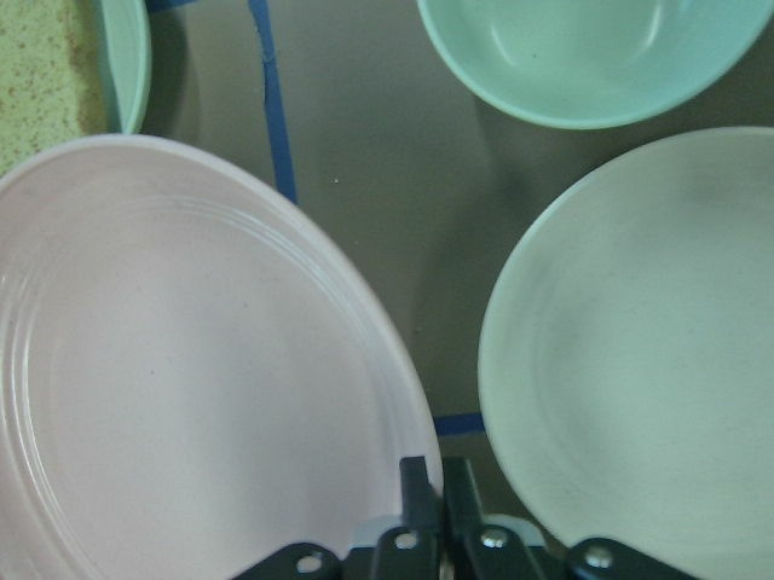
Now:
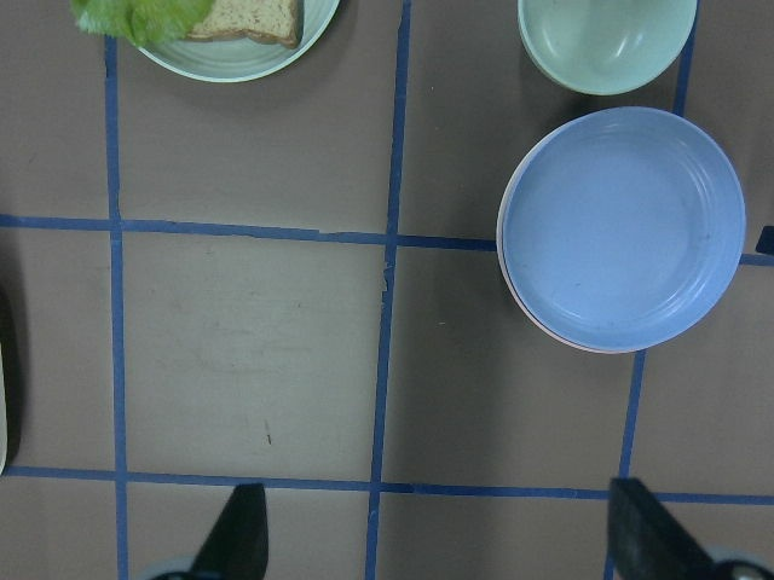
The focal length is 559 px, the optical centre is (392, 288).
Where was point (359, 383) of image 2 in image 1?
out of view
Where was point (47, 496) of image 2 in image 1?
out of view
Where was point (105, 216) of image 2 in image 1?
out of view
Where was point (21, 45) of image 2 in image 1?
out of view
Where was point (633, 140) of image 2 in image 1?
[635, 204]
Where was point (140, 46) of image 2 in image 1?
out of view
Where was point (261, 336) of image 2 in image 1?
out of view
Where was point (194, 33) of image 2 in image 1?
out of view
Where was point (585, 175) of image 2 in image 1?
[562, 283]
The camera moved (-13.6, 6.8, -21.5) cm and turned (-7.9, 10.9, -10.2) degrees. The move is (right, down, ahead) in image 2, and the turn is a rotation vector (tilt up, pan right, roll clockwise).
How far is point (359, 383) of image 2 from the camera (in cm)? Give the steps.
Match in image 1: out of view, so can't triangulate
Depth by eye ~ 52.1 cm
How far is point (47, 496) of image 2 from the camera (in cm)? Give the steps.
Match in image 1: out of view, so can't triangulate
Depth by eye ~ 53.2 cm
